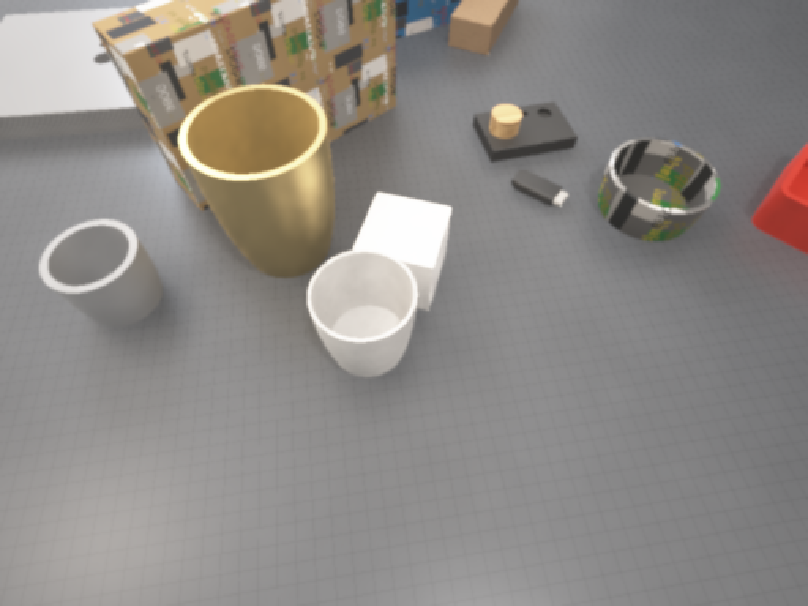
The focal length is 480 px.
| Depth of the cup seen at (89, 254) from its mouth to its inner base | 4.0 cm |
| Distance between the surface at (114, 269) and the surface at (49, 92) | 20.4 cm |
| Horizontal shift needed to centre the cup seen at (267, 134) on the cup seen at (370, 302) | 10.1 cm |
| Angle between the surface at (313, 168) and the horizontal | 90 deg |
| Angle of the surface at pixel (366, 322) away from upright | 90 deg |
